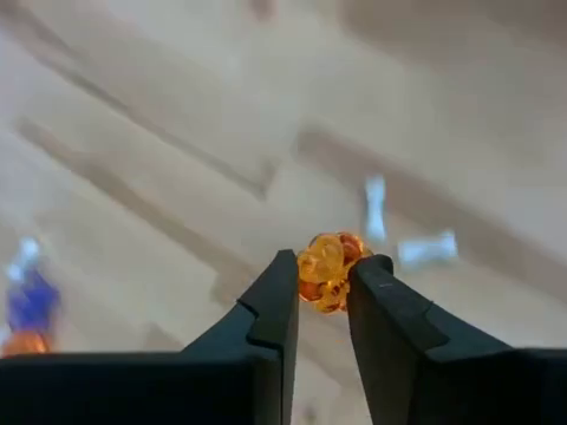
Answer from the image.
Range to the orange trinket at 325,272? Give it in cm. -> 10.2
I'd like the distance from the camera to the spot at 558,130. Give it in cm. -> 15.6
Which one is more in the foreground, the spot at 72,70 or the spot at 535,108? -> spot at 535,108
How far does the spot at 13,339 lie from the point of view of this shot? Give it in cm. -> 22.2
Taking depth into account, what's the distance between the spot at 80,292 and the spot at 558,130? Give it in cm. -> 24.8
